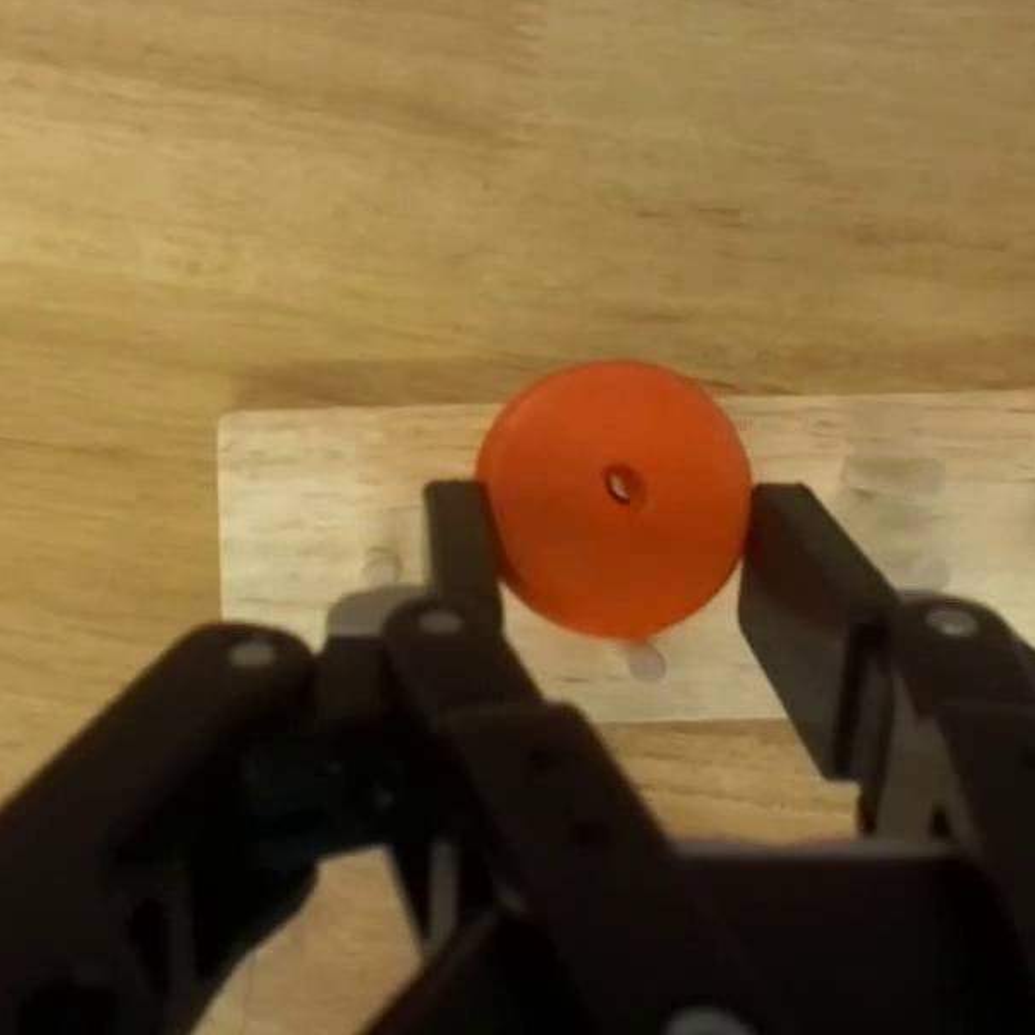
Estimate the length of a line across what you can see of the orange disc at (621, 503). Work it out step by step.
True size ≈ 3.7 cm
Edges: (587, 364), (653, 634)
Size in the image = √((653 - 587)² + (634 - 364)²) = 278 px
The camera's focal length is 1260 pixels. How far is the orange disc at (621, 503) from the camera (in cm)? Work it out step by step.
Distance = focal length · true size / size in the image = 1260 · 3.7 / 278 = 16.8 cm
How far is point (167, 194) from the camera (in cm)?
22.4
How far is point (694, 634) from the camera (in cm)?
20.9
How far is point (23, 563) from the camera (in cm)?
22.3
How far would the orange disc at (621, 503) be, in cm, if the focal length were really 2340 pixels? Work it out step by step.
Distance = focal length · true size / size in the image = 2340 · 3.7 / 278 = 31.1 cm
